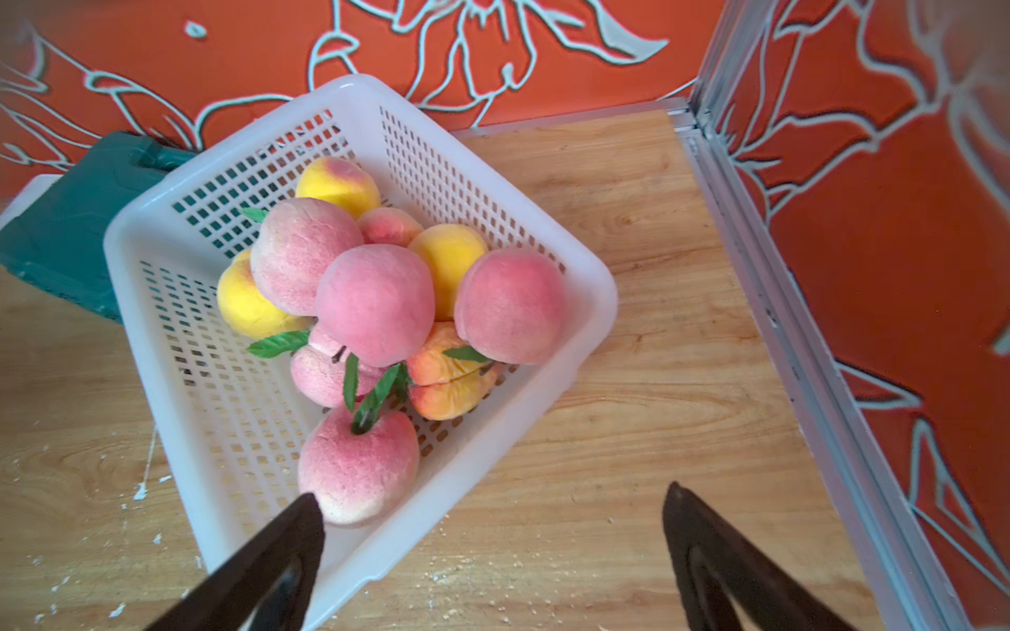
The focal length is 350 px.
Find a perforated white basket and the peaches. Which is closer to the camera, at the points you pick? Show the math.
Perforated white basket: at (355, 82), depth ≈ 34.6 cm
Peaches: at (377, 305), depth ≈ 20.6 cm
Comparison: 20.6 < 34.6
Closer to the camera: peaches
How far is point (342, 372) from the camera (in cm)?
25.5
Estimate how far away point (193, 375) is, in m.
0.249
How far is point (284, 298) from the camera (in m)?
0.250
